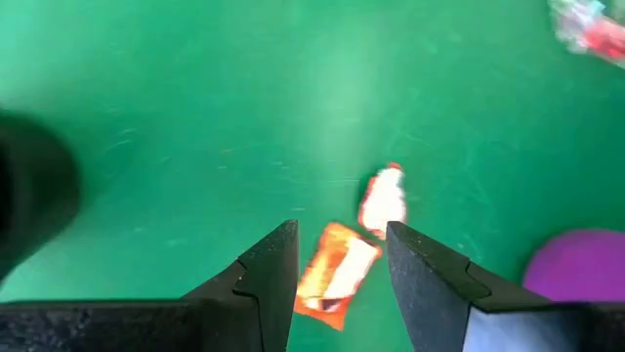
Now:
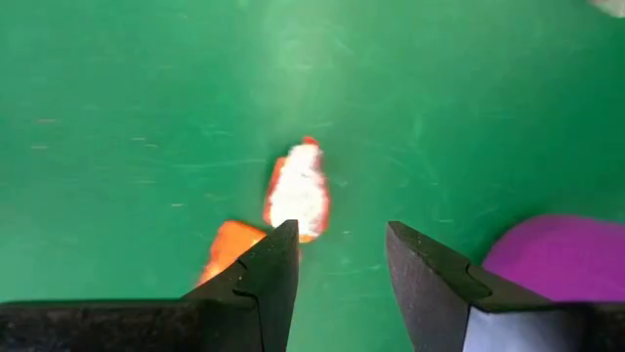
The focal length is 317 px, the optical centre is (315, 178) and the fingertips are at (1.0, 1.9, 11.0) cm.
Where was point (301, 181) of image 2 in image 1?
[387, 195]
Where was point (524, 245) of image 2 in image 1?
[560, 253]
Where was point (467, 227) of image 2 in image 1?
[512, 237]
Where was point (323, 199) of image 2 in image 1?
[403, 209]
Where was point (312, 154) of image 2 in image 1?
[398, 175]
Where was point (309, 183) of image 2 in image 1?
[392, 196]
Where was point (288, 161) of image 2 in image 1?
[378, 180]
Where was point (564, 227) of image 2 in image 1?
[595, 239]
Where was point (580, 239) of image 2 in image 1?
[607, 248]
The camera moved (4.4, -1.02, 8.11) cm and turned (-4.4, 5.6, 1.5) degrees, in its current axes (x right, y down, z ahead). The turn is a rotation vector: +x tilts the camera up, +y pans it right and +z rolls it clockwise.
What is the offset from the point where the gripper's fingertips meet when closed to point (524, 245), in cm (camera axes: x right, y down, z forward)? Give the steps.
In image 1: (560, 253)
Lens distortion: small
Without the rotation = (560, 253) rotated by (4.4, -5.6, -1.5) degrees = (512, 218)
Shift in y = 218 - 245 = -27 px
Pixels from centre = 218 - 178 = 40 px
Depth = (focal length * move down - pixels from centre * move ahead) / shift = (317 * (-1.02) - 40 * 8.11) / (-27) = (-323.34 - 324.4) / (-27) = -647.74 / (-27) = 24.0 cm
Right of the camera: about 16.1 cm
Down from the camera: about 5.1 cm
Offset = (right, down, depth) - fingertips = (16.1, 5.1, 24.0) - (1.0, 1.9, 11.0) = (15.1, 3.2, 13.0) cm
Between the fingers? no
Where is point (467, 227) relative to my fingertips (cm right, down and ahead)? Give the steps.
In image 1: (512, 237)
Lens distortion: small
Without the rotation = (512, 237) rotated by (4.4, -5.6, -1.5) degrees = (471, 205)
Shift in y = 205 - 227 = -22 px
Pixels from centre = 205 - 178 = 27 px
Depth = (focal length * move down - pixels from centre * move ahead) / shift = (317 * (-1.02) - 27 * 8.11) / (-22) = (-323.34 - 218.97) / (-22) = -542.31 / (-22) = 24.7 cm
Right of the camera = (x - centre x) * depth / focal length = (467 - 315) * 24.7 / 317 = 11.8 cm
Down from the camera = (y - centre y) * depth / focal length = (227 - 178) * 24.7 / 317 = 3.8 cm
Offset = (right, down, depth) - fingertips = (11.8, 3.8, 24.7) - (1.0, 1.9, 11.0) = (10.8, 1.9, 13.7) cm
Between the fingers? no
